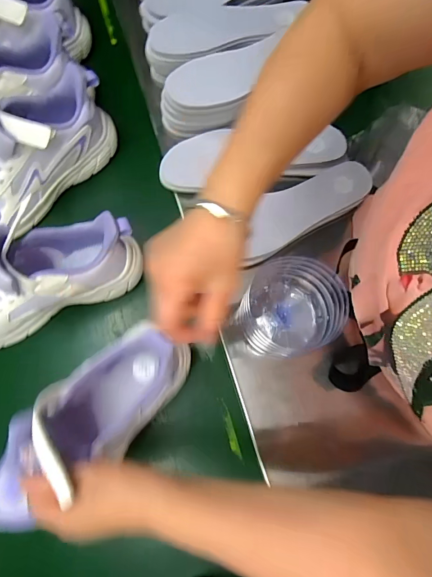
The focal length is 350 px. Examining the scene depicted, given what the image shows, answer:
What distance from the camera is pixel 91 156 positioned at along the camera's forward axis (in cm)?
50.7

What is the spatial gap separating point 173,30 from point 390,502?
2.020 feet

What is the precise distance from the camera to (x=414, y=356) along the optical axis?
226 millimetres

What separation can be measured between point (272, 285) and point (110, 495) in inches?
12.05

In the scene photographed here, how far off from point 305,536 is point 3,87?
0.59 metres

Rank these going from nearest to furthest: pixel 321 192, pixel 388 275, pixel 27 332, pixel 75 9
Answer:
pixel 388 275 < pixel 27 332 < pixel 321 192 < pixel 75 9

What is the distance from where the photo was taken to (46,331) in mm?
496

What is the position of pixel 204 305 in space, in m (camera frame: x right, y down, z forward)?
(-0.009, 0.013, 0.257)

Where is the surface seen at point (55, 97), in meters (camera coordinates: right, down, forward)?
(-0.215, -0.253, 0.459)

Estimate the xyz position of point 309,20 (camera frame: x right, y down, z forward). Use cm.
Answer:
(6.8, -19.8, 27.7)

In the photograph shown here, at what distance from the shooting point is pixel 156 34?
52.0cm

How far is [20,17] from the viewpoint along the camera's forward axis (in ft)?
1.55

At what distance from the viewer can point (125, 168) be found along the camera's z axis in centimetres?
55.0

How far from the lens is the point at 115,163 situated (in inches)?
21.40

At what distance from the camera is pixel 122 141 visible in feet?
1.80

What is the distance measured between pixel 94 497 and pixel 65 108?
1.549ft

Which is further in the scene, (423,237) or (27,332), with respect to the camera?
(27,332)

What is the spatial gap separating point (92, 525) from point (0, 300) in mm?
261

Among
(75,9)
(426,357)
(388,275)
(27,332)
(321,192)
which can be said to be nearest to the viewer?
(426,357)

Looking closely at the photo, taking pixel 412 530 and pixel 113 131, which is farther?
pixel 113 131

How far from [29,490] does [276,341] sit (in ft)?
0.98

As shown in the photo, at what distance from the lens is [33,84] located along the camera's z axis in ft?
1.54

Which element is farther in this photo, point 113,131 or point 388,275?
point 113,131
